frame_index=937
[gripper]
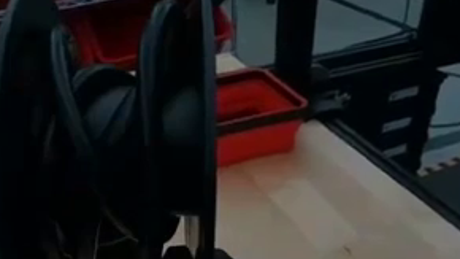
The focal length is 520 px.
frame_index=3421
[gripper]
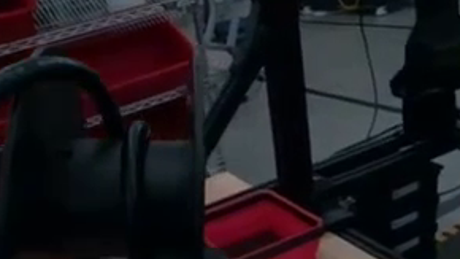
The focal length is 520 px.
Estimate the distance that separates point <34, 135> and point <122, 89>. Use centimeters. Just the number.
181.8

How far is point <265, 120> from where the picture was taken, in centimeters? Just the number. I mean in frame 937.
51.9

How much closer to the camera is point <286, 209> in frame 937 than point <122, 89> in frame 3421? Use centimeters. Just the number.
142.1

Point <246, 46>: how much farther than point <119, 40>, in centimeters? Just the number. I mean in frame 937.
82.2

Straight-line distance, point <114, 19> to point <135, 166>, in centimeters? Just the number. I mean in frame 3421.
191.7

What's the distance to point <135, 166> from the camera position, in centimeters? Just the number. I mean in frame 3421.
11.3

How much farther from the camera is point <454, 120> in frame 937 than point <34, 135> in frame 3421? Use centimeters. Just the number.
209.2

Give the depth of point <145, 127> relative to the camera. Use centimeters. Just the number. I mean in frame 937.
10.0

